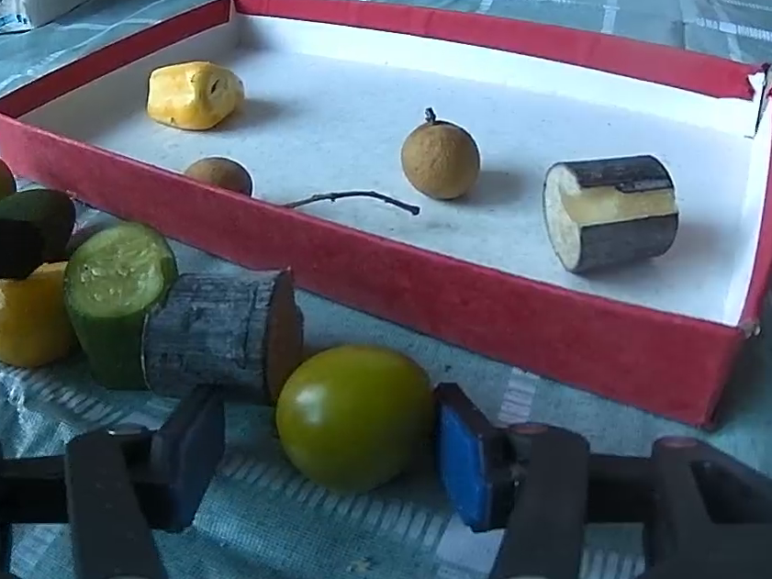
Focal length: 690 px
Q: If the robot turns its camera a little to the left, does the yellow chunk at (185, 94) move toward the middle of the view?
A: yes
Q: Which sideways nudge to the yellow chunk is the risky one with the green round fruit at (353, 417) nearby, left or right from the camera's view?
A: right
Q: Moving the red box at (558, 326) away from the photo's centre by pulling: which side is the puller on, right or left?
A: right
